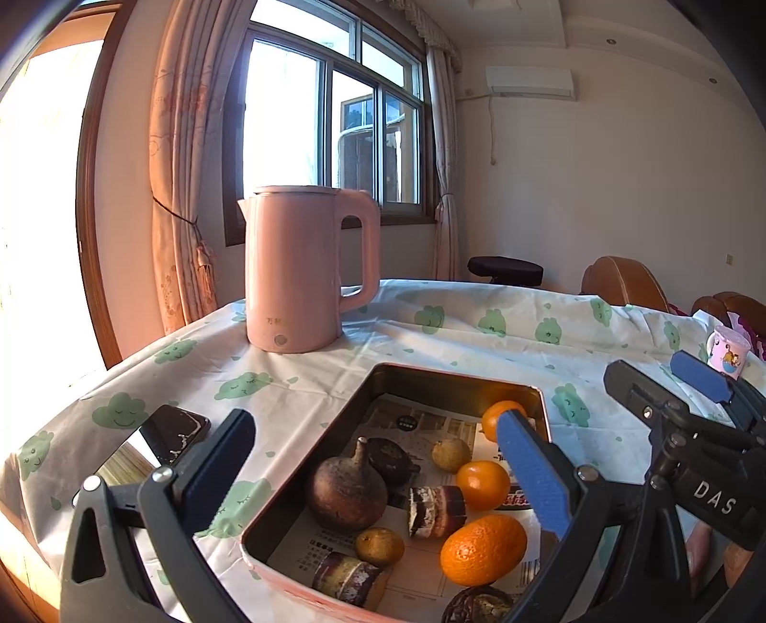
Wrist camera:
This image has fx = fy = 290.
If the only one of the brown gourd-shaped fruit near (347, 496) and the phone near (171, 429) left unmoved is the one nearest the lens, is the phone left unmoved?
(A) yes
(B) no
(B) no
With pixel x growing to the right, is the x of the phone minus the x of the pink kettle positive or negative?
(A) negative
(B) positive
(A) negative
Towing the phone and the brown gourd-shaped fruit near (347, 496) away from the lens together, is the brown gourd-shaped fruit near (347, 496) the trailing one?
(A) yes
(B) no
(A) yes
Imagine wiping the image blank with a sideways stroke beginning at the right border. Does the phone vanish ahead of the centre point?
(A) yes
(B) no
(B) no
Which would you need a smaller bag to carry, the brown gourd-shaped fruit near (347, 496) or the pink kettle?
(A) the pink kettle
(B) the brown gourd-shaped fruit
(B) the brown gourd-shaped fruit
Someone mistakenly called the bigger of these two the smaller one. Which did they call smaller, the pink kettle or the brown gourd-shaped fruit near (347, 496)?
(A) the pink kettle
(B) the brown gourd-shaped fruit
(A) the pink kettle
